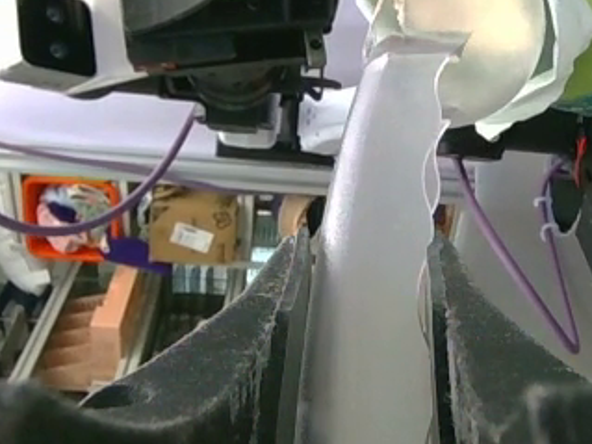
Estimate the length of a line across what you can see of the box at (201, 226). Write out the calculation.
Actual size ≈ 28.8 cm
Edges: (151, 224), (236, 228)
Size in pixels = √((236 - 151)² + (228 - 224)²) = 85 px
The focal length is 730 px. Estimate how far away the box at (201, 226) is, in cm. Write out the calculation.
Distance from the camera = focal length · actual size / size in pixels = 730 · 28.8 / 85 = 247.3 cm
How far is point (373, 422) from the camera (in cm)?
10.8
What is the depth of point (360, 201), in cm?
14.0
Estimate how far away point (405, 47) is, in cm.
17.9
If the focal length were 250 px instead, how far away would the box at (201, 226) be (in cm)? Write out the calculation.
Distance from the camera = focal length · actual size / size in pixels = 250 · 28.8 / 85 = 84.7 cm
